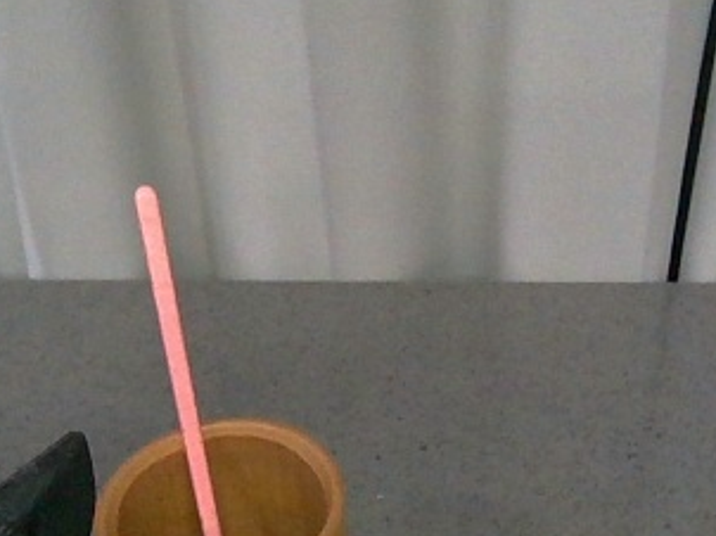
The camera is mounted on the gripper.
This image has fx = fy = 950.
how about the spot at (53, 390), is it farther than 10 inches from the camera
Yes
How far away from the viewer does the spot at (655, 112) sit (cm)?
58 centimetres
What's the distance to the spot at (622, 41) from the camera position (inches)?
22 inches
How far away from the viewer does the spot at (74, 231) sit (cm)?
66 centimetres
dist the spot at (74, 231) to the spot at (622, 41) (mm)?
384 millimetres
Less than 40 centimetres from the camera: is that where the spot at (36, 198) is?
No
